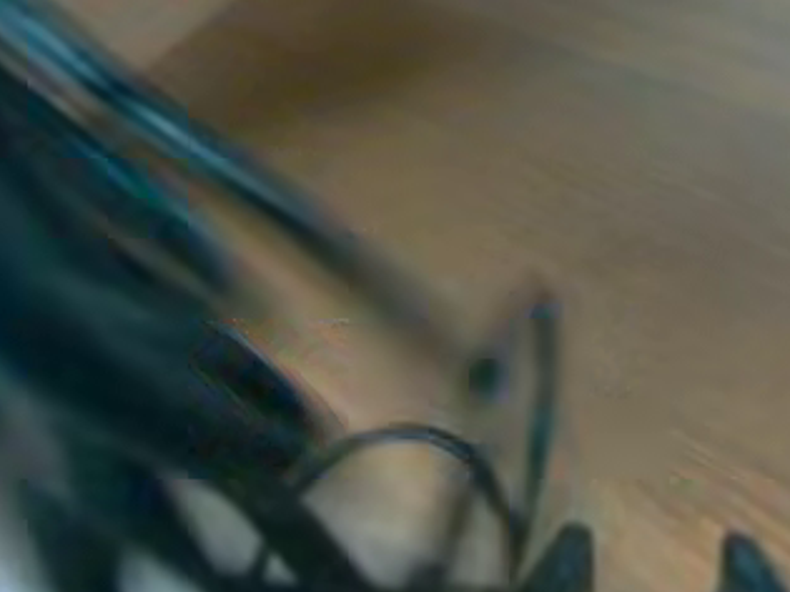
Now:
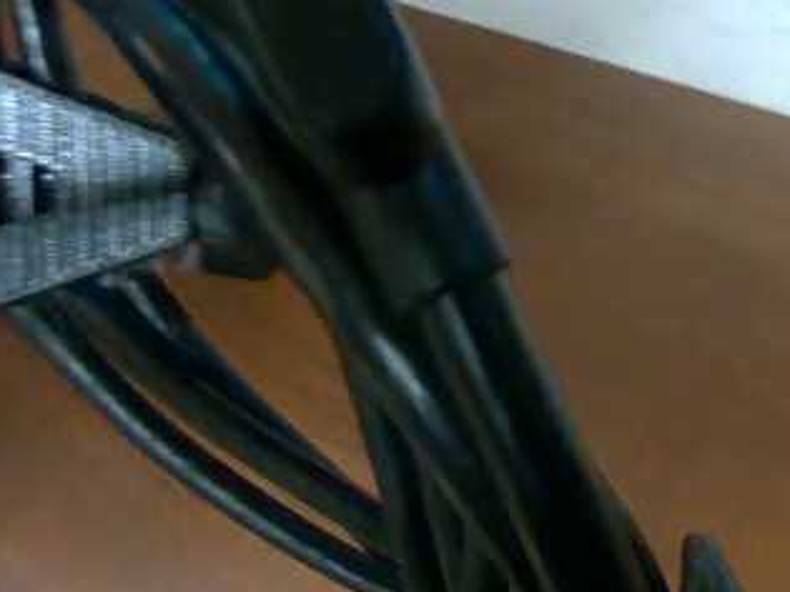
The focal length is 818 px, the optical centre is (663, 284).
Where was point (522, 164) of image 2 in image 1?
[578, 55]
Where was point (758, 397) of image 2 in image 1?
out of view
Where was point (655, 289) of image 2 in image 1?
[722, 178]
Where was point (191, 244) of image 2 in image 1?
moved
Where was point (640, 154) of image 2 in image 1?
[701, 37]
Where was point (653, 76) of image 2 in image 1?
out of view
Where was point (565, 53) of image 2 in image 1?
out of view
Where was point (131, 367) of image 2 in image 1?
moved
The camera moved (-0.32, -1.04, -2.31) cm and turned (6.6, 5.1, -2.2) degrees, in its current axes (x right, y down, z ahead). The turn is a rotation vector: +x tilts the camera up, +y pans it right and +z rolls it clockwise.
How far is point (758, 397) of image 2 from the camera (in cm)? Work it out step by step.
Match in image 1: out of view, so can't triangulate
Depth by eye ≈ 52.0 cm
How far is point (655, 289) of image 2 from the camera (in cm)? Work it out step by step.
Match in image 1: (722, 178)
Lens distortion: small
Corrected for the turn = (722, 178) rotated by (-6.6, -5.1, 2.2) degrees = (651, 274)
Parallax in y = 274 - 289 = -15 px
Pixels from centre = 274 - 284 = -10 px
Depth = (focal length * move down - pixels from centre * move ahead) / parallax = (818 * (-1.04) - (-10) * (-2.31)) / (-15) = (-850.72 - 23.1) / (-15) = -873.82 / (-15) = 58.3 cm
